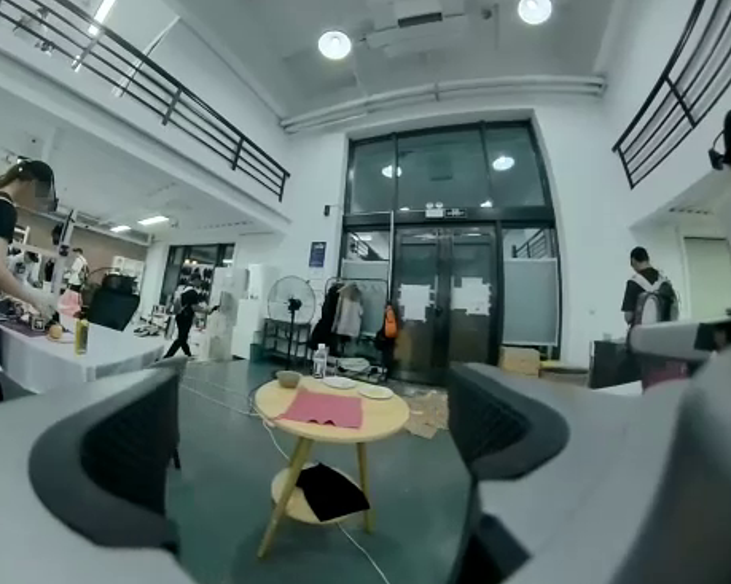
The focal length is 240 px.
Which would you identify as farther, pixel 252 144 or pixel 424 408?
pixel 252 144

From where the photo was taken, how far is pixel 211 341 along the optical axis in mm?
3979

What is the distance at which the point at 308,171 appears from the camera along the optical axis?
434.6 cm

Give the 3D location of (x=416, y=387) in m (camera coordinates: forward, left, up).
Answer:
(3.631, -0.786, -1.445)

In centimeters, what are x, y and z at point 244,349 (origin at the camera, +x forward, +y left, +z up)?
(378.2, 202.8, -104.3)

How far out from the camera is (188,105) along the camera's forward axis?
205.9cm

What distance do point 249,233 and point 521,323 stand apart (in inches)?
207.29

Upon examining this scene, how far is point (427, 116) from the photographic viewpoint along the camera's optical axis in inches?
147.93

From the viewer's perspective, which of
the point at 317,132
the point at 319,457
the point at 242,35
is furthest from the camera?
the point at 317,132

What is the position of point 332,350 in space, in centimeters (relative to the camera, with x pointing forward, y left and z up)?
(408.8, 55.2, -101.7)

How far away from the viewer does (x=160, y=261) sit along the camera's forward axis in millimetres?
4935

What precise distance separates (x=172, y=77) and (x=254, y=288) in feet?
11.816

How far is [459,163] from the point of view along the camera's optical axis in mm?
3942

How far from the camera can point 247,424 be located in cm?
183.2

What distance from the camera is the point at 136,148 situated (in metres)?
1.498

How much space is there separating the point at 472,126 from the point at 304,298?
14.597 ft

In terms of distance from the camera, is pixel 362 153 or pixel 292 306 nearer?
pixel 292 306

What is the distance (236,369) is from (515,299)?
4.296 metres

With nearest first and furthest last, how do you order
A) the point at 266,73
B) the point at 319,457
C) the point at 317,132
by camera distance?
the point at 319,457 → the point at 266,73 → the point at 317,132

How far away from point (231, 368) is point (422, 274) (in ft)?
10.974

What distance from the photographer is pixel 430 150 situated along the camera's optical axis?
4.101m

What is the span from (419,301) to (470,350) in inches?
42.79
